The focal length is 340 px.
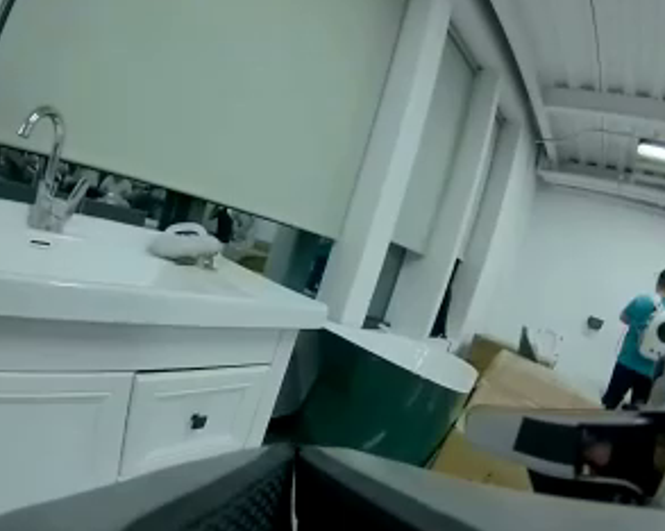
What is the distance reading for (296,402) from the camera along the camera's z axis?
127.1 cm

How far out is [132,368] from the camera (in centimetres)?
47.0

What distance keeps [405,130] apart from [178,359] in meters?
1.596

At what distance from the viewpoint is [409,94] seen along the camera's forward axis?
1684 millimetres

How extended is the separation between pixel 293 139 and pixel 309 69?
12.61 inches

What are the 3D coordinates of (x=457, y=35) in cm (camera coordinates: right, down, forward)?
(92.7, -165.1, 218.6)

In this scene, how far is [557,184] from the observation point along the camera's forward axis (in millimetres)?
4063

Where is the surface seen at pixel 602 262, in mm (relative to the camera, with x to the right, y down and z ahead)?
(3281, -64, 3679)

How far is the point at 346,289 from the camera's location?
174.0cm

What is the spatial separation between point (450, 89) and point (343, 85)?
1186 mm

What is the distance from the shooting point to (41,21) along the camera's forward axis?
0.637m

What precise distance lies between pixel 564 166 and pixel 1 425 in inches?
209.33

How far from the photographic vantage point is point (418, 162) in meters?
2.221

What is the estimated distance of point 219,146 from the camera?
1.172 metres

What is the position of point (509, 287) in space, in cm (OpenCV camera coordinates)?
(226.4, 26.2, 419.7)

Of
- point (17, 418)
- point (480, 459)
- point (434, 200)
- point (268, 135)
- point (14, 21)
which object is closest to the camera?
point (17, 418)

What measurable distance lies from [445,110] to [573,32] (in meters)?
1.226

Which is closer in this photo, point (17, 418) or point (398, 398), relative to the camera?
point (17, 418)

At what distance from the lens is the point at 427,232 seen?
2.540 m

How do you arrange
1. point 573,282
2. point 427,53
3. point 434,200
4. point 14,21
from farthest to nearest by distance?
point 573,282, point 434,200, point 427,53, point 14,21

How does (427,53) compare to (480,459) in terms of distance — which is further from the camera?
(427,53)

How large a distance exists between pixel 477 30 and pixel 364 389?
8.145 feet
